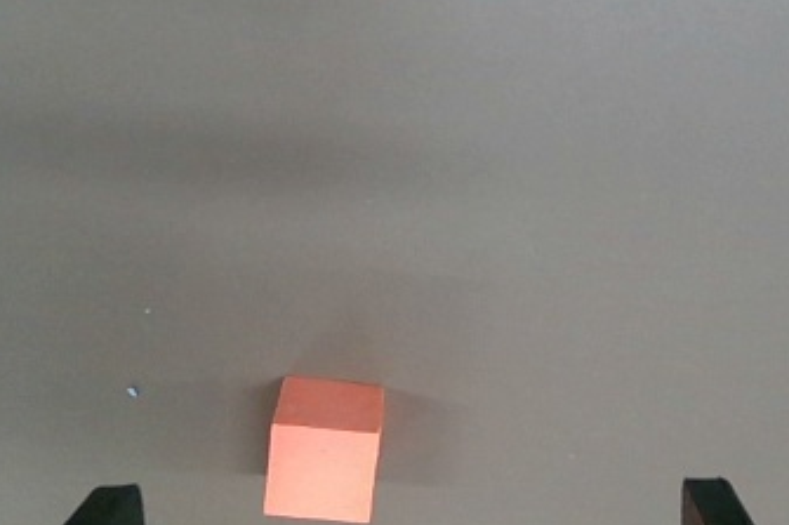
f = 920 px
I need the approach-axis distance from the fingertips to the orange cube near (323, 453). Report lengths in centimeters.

34.2 centimeters more.

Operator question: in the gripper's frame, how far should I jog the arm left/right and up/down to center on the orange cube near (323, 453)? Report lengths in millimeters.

Move 72 millimeters left and 145 millimeters down.

